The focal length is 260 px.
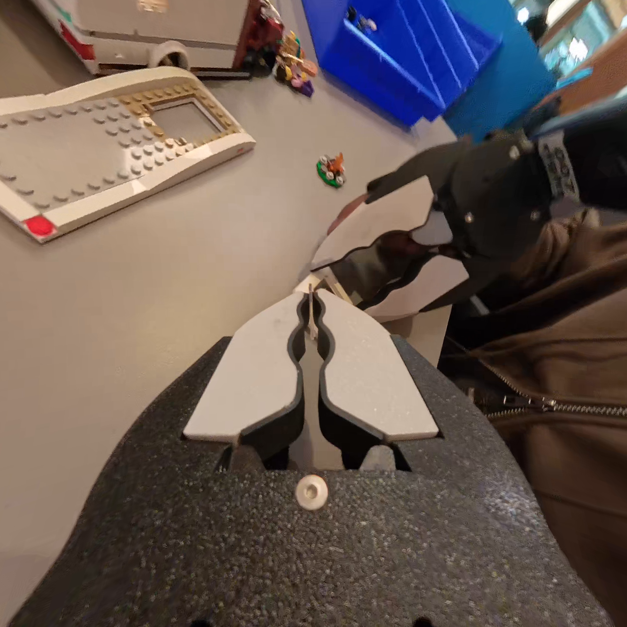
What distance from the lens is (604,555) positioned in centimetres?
14.7

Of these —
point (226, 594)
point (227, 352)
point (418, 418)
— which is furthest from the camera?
point (227, 352)

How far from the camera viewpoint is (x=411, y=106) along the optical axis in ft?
1.27

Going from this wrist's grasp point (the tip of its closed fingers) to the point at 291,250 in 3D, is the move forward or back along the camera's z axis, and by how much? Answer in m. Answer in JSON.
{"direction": "forward", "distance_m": 0.056}

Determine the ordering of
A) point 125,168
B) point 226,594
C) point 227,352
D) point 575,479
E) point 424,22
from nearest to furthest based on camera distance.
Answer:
point 226,594 < point 227,352 < point 125,168 < point 575,479 < point 424,22

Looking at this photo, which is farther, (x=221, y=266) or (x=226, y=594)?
(x=221, y=266)

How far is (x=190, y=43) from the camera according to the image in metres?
0.18

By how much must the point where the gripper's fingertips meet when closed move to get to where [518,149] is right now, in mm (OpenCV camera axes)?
(123, -88, 13)

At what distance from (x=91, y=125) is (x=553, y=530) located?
0.36 metres

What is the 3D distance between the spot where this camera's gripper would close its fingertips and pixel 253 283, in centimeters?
4.9

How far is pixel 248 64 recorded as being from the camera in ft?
0.77

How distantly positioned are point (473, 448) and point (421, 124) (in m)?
0.57

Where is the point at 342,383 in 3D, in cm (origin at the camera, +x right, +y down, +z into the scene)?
(0.8, 2.0, 7.7)

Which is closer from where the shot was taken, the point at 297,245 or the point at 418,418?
the point at 418,418

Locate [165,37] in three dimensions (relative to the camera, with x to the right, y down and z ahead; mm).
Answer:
(-95, -176, 168)

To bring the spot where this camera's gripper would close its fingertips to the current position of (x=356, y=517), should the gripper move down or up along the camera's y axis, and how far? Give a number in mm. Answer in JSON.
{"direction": "down", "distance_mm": 46}

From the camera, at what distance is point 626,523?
14.6cm

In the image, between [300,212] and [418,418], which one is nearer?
[418,418]

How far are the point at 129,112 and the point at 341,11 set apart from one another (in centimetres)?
27.5

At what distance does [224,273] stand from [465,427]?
145 mm

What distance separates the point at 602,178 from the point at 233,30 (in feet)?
0.83

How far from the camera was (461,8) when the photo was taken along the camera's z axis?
25.60 inches

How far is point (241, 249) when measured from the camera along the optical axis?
0.18 m

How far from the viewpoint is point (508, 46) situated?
642 mm

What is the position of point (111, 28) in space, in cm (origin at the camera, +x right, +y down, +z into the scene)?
(-11.2, -15.8, 14.6)

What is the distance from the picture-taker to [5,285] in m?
0.11

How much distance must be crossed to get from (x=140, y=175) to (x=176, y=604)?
182mm
